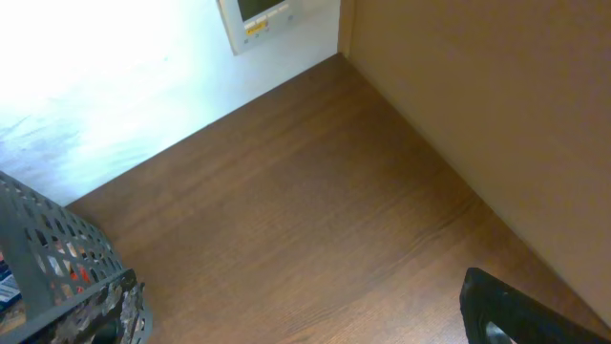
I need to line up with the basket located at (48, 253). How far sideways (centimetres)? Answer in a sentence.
I need to move sideways to line up with the basket located at (48, 253), and the move is 26.0 cm left.
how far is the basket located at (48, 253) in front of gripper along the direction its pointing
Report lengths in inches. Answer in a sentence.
The fingertips would draw even with the basket located at (48, 253) after a forward move of 6.9 in.
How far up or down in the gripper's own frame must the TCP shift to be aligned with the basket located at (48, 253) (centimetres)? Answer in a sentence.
In the end effector's frame, the vertical correction needed to align with the basket located at (48, 253) is 13.5 cm down.
